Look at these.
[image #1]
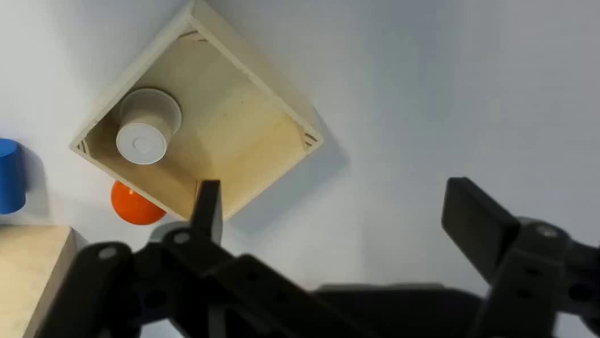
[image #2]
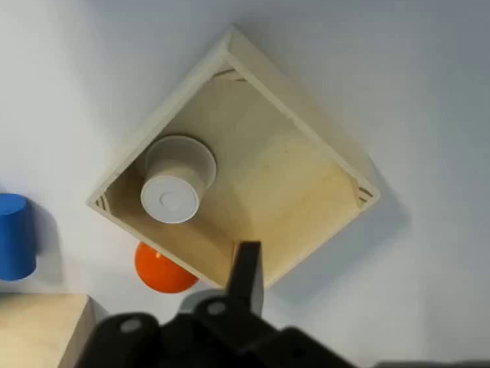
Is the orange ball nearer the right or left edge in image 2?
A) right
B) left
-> B
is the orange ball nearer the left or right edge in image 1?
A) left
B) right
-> A
